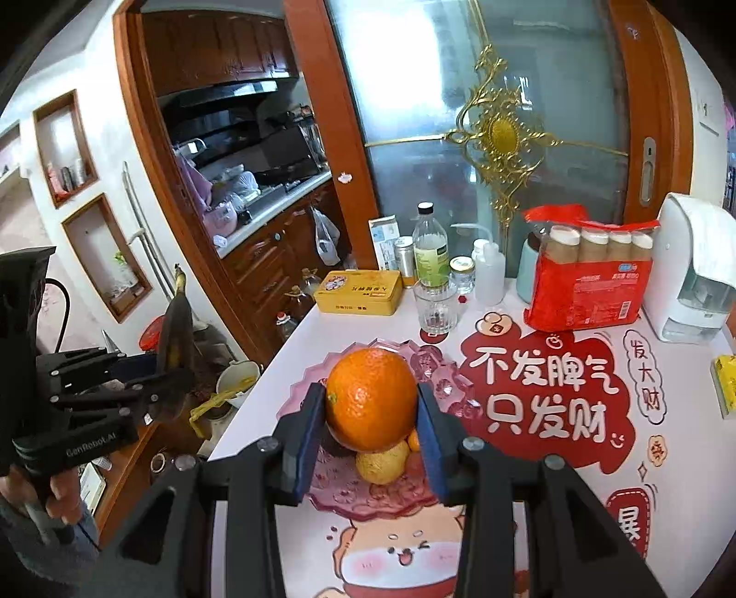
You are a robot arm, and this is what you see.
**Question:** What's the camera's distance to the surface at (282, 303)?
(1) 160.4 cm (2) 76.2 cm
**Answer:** (1) 160.4 cm

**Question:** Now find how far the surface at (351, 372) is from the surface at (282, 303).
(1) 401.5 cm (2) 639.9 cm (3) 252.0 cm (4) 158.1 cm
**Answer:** (4) 158.1 cm

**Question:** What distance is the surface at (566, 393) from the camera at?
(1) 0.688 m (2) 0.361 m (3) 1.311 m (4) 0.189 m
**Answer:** (2) 0.361 m

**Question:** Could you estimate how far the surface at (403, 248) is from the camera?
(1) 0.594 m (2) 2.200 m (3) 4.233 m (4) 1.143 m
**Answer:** (1) 0.594 m

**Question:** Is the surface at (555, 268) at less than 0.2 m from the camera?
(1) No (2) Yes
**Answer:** (1) No

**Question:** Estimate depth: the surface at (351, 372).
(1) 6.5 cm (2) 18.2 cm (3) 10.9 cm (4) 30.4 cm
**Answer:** (3) 10.9 cm

